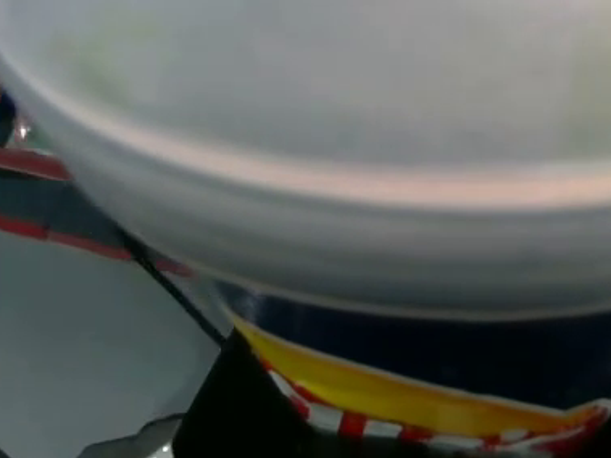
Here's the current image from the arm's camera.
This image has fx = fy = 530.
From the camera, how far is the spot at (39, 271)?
It's about 1.356 metres away.
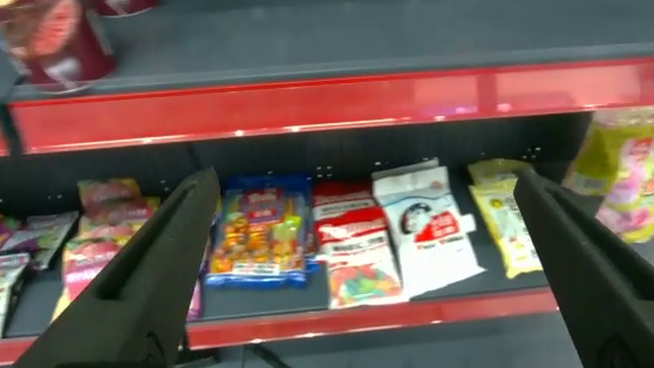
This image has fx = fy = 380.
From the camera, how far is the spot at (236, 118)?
It's about 0.307 metres away.
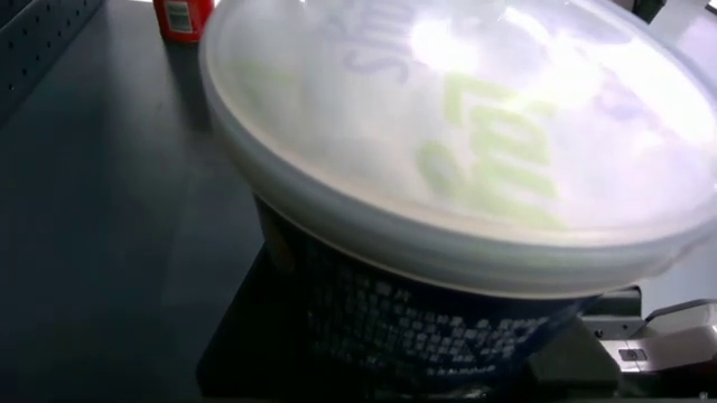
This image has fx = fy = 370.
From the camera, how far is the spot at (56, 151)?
It's about 0.288 metres away.
